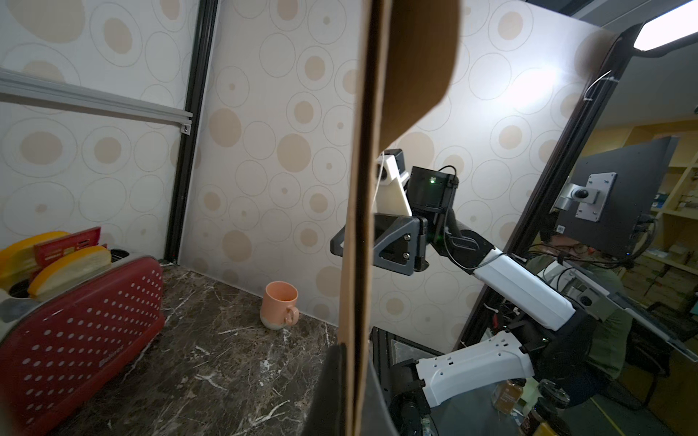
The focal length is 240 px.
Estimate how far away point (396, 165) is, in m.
0.31
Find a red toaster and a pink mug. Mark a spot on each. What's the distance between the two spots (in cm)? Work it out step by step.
Red toaster: pixel (75, 309), depth ≈ 34.1 cm
Pink mug: pixel (279, 306), depth ≈ 63.5 cm
Gap across the image ≈ 22.7 cm
Depth gap = 63.5 - 34.1 = 29.4 cm
Distance = √(gap across the image² + depth gap²) = √(22.7² + 29.4²) = 37.1 cm
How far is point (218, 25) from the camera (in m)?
0.69
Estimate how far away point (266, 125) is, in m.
0.73
